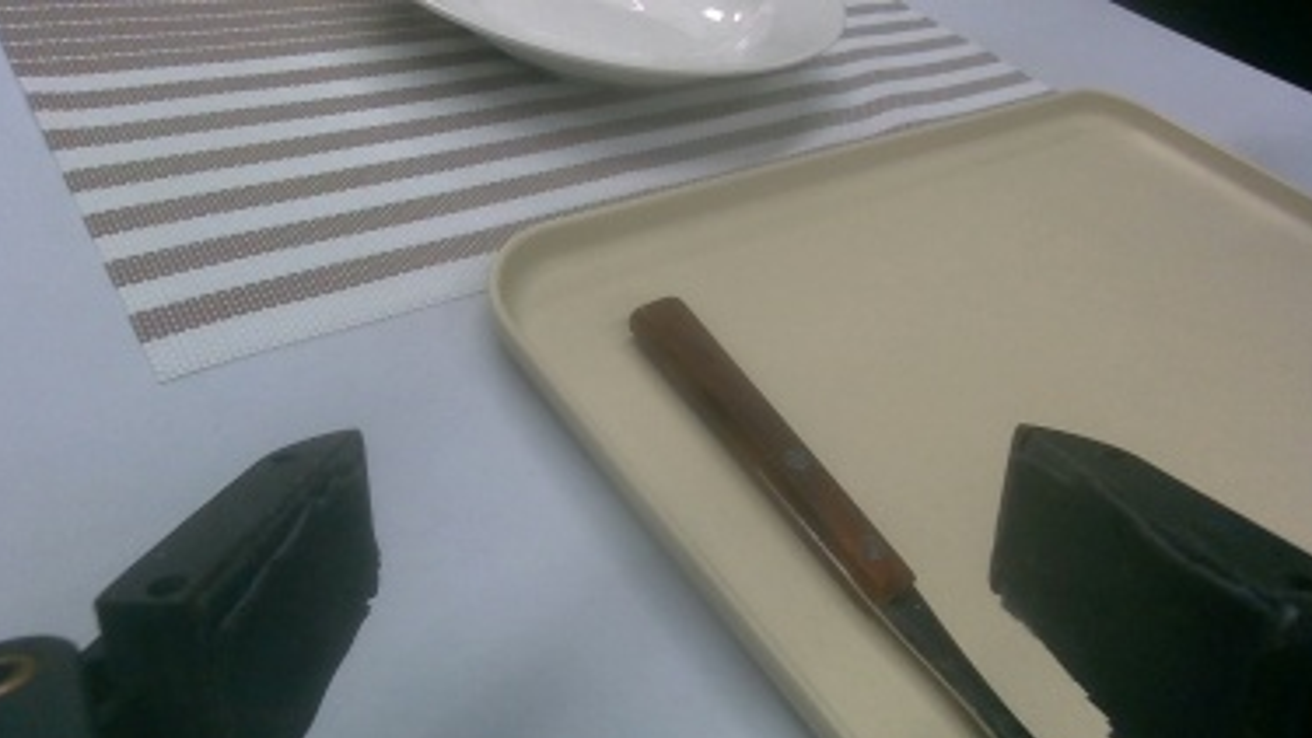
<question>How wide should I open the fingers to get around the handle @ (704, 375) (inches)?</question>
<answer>roughly 0.6 in</answer>
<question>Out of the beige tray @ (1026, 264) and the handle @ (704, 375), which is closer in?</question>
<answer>The handle.</answer>
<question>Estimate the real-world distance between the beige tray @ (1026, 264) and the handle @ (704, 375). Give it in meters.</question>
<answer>They're about 0.164 m apart.</answer>
